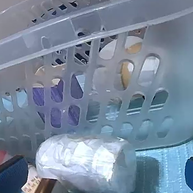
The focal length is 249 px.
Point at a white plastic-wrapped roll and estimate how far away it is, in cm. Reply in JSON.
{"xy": [87, 165], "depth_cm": 15.4}
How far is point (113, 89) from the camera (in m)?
0.16
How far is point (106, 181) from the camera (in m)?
0.14
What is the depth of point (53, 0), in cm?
29.4
